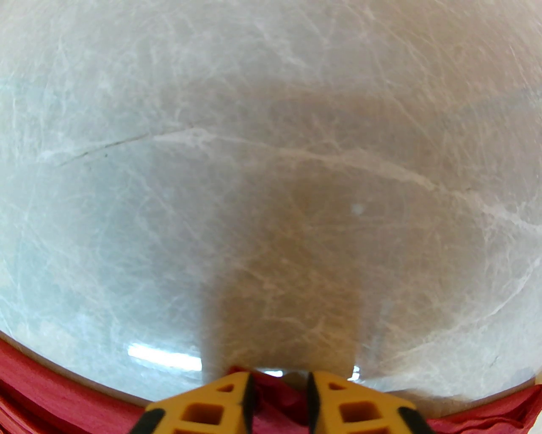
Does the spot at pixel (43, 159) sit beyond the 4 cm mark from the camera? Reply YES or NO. YES
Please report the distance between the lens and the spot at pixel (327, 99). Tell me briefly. The depth is 7.9 cm.
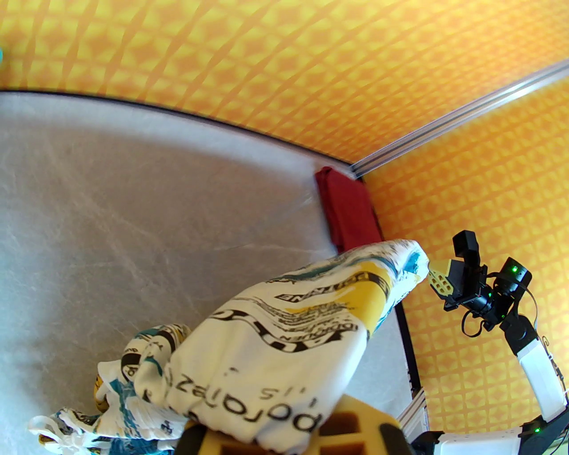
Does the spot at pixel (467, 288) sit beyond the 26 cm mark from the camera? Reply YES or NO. YES
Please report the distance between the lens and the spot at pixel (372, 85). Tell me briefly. The depth is 54.3 cm.
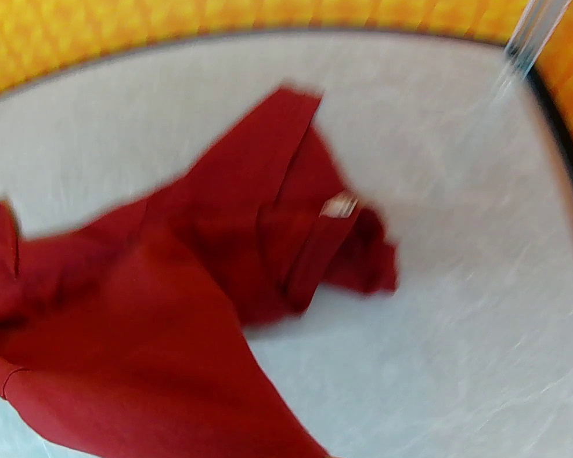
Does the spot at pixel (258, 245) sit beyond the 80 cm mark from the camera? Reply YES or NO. NO
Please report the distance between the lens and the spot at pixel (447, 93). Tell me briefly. The depth is 42.9 cm.
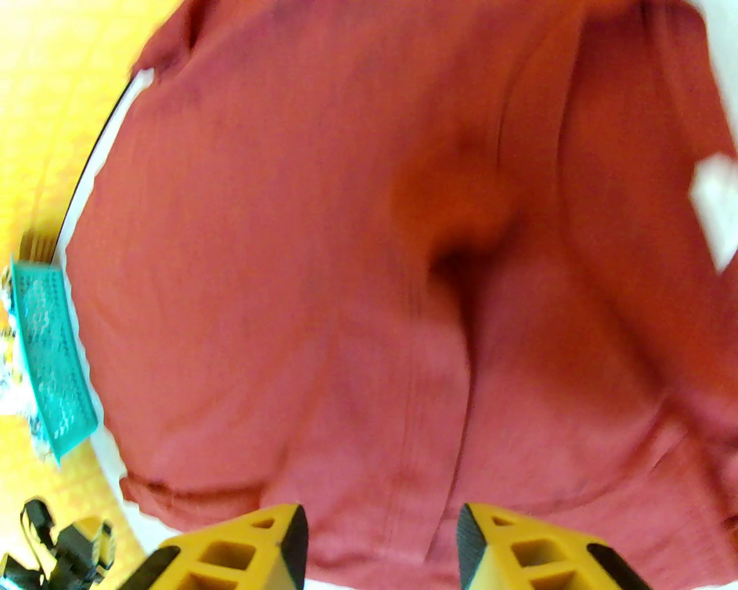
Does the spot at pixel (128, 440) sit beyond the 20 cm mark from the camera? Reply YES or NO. YES
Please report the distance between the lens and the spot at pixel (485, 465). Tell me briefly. The depth is 13.8 cm.
